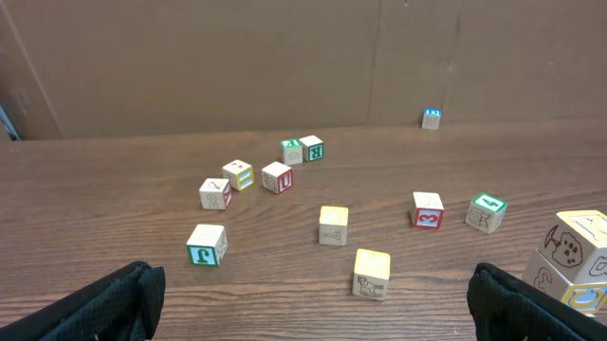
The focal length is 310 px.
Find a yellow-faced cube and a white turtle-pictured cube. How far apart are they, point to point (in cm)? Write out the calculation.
Yellow-faced cube: pixel (372, 265), depth ≈ 27.4 cm
White turtle-pictured cube: pixel (207, 242), depth ≈ 30.4 cm
Offset across the image ≈ 15.7 cm
Depth offset = 30.4 - 27.4 = 3.0 cm
Distance = √(offset across the image² + depth offset²) = √(15.7² + 3.0²) = 16.0 cm
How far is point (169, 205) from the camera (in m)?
0.410
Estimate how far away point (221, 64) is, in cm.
57.7
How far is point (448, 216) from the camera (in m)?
0.376
